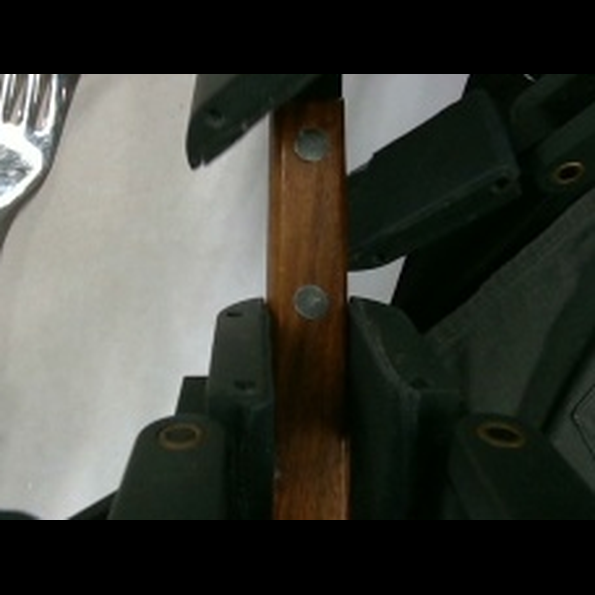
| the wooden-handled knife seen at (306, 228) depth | 8.9cm |
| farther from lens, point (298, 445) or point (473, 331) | Point (473, 331) |
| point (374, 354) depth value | 8.2cm |
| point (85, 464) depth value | 14.6cm |
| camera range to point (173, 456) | 6.4cm |
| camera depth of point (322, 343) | 8.9cm |
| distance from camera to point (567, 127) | 10.5cm |
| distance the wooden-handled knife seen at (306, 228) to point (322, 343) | 1.8cm |
